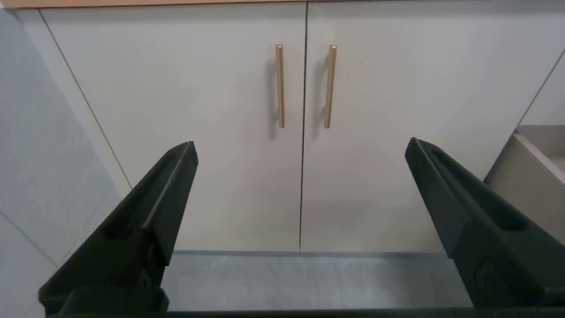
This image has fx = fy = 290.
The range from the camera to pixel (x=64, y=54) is 457 mm.
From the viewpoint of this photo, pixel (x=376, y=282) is 861 mm away.
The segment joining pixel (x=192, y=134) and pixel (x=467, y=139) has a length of 530 mm.
